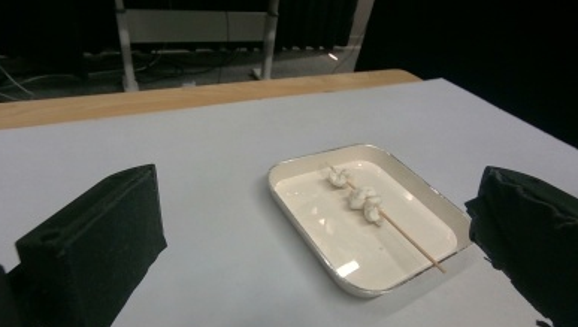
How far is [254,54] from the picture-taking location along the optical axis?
214.3 centimetres

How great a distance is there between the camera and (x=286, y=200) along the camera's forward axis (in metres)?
0.30

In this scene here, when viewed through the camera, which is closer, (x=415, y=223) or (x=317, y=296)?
(x=317, y=296)

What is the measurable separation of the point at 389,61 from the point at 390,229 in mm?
1108

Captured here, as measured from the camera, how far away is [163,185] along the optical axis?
0.948ft

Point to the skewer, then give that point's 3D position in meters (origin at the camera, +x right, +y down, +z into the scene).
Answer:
(362, 200), at (0.067, 0.034, 0.297)

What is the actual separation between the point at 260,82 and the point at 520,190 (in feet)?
1.63

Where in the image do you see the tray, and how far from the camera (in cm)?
[320, 239], 26.6 cm

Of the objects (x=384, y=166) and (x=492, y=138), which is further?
(x=492, y=138)

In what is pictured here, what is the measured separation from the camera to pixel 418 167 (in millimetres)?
376

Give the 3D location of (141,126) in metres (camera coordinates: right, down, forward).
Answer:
(-0.164, -0.041, 0.356)

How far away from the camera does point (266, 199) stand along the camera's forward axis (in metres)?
0.30

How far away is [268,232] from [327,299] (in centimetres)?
7.1

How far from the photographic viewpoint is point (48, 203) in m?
0.25

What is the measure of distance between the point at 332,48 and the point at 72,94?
1720 mm

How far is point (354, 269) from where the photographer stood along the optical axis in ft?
0.81

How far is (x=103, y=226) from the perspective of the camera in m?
0.07

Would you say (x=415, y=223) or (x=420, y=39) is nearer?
(x=415, y=223)

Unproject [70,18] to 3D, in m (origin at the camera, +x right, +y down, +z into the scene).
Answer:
(-0.885, -0.588, 1.300)
